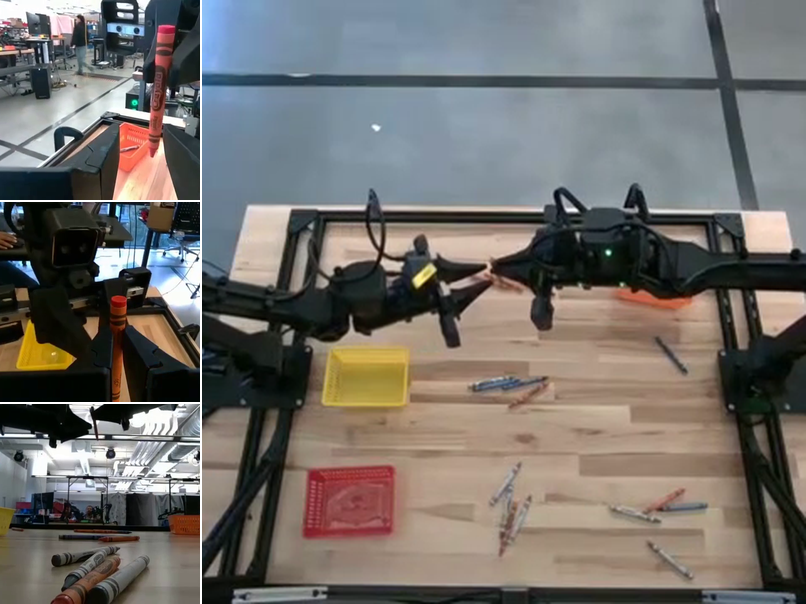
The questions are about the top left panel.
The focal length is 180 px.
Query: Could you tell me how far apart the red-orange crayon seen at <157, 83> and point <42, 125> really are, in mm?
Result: About 2695 millimetres apart.
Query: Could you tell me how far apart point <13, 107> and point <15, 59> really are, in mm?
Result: About 1030 millimetres apart.
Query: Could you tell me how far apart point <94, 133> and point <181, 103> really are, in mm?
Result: About 2204 millimetres apart.
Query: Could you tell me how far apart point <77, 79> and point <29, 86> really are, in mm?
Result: About 1304 millimetres apart.
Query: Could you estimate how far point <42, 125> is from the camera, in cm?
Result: Point <42, 125> sits about 264.2 centimetres away.
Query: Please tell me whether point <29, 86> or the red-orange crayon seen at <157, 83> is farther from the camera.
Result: My answer is point <29, 86>.
